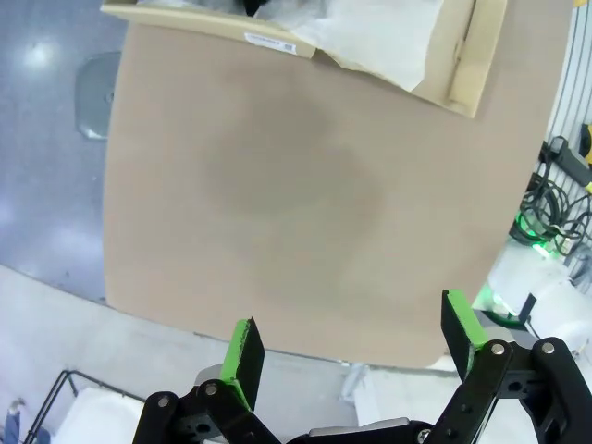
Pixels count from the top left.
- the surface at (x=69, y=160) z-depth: 1.24 m
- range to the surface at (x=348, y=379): 1.68 m
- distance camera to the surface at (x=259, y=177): 0.41 m
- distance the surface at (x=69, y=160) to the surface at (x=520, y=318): 1.70 m
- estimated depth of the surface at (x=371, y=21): 0.25 m
